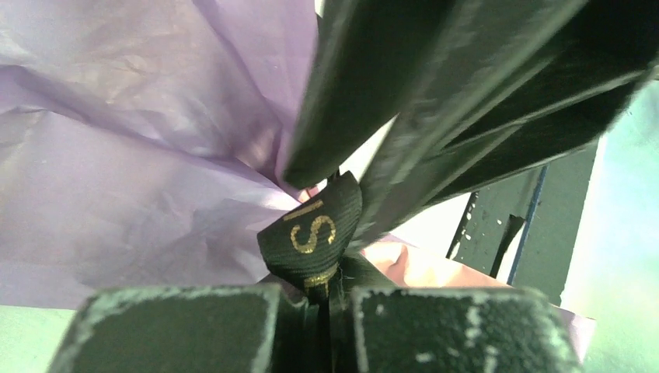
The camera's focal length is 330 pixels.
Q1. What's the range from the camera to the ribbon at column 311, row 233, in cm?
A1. about 8.2cm

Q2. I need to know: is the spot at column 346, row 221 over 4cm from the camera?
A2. yes

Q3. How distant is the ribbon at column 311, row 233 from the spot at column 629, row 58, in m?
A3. about 0.081m

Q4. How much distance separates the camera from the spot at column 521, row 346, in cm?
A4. about 3.0cm

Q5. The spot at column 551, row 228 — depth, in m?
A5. about 0.308m

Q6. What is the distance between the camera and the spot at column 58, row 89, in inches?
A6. about 5.4in

